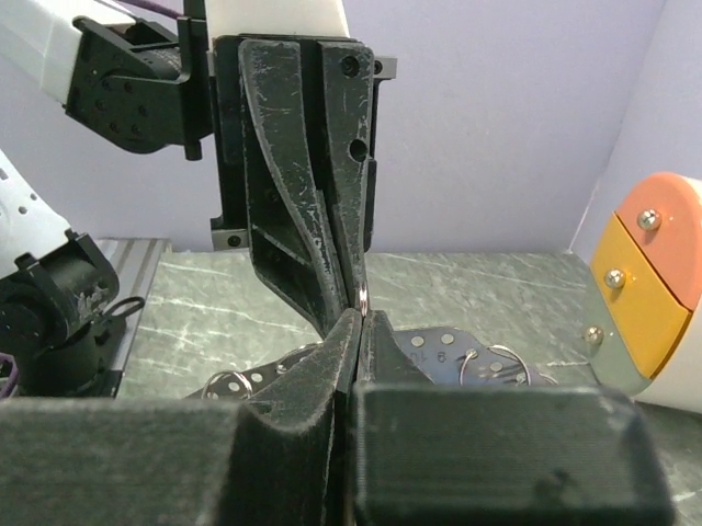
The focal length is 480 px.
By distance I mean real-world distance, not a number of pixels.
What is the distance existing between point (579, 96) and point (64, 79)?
0.71 metres

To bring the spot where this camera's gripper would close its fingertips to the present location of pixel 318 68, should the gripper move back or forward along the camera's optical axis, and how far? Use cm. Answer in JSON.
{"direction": "forward", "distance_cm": 3.5}

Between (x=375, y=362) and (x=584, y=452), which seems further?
(x=375, y=362)

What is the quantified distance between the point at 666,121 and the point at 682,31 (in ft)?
0.41

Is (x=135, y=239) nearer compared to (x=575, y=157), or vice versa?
(x=135, y=239)

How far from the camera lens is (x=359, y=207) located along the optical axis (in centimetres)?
18.2

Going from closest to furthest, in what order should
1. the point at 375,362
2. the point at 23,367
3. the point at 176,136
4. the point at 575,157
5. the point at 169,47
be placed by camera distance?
the point at 375,362
the point at 176,136
the point at 169,47
the point at 23,367
the point at 575,157

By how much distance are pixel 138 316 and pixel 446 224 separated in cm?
49.0

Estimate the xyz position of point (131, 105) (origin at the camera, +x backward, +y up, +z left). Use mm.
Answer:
(-275, 88, 123)

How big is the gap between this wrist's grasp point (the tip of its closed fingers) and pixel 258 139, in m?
0.08

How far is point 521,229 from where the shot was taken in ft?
2.77

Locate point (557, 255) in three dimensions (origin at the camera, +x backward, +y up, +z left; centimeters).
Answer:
(-83.6, 1.3, -37.5)

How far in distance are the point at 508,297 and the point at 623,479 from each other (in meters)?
0.71

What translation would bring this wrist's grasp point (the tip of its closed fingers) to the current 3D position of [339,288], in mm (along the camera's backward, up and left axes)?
(-23, 9, 9)

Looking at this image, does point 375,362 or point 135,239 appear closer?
point 375,362

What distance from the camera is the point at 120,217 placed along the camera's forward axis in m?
0.72

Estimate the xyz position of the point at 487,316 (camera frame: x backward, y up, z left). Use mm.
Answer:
(-653, -74, -191)

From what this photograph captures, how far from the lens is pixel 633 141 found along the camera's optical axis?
0.74m

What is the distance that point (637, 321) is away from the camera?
451 millimetres

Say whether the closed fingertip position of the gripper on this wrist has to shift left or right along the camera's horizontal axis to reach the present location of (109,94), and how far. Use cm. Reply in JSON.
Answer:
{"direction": "left", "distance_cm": 14.1}

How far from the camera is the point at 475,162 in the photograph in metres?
0.76

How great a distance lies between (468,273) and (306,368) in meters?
0.68

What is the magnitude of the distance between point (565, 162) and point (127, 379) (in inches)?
28.35

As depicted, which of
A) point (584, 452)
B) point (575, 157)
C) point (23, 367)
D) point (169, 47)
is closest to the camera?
point (584, 452)

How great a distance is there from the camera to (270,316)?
608 mm

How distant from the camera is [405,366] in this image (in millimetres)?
95

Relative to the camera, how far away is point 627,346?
461 mm
